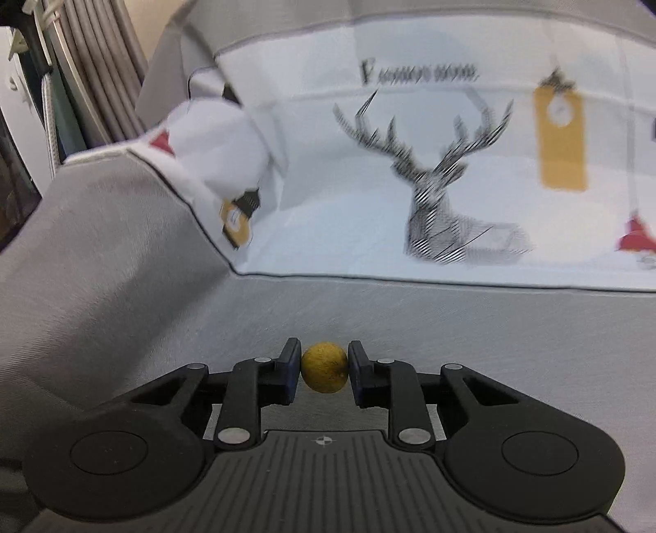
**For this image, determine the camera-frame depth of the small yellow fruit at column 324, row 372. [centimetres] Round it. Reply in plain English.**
Around 13 cm.

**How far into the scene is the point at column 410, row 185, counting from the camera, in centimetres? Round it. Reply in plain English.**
About 32 cm.

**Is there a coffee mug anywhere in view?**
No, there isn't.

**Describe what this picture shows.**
A black two-fingered gripper is in the foreground with a small round yellow object between its fingertips. Behind it is grey fabric with a white printed panel showing a deer, a yellow shape and some red shapes. Part of a grey ribbed hose and some other things can be seen at the upper left.

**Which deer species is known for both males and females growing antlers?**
Reindeer, also called caribou

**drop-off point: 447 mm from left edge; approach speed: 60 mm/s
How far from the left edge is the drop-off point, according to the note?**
447 mm

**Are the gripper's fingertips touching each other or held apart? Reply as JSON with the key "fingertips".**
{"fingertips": "held apart"}

